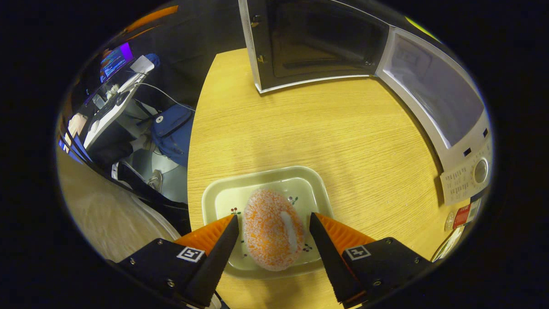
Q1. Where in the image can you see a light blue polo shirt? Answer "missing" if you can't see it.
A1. missing

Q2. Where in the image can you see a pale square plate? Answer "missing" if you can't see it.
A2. (258, 185)

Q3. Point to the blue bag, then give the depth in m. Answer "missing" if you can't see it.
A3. (175, 131), 0.642 metres

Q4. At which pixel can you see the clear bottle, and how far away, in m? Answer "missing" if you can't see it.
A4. missing

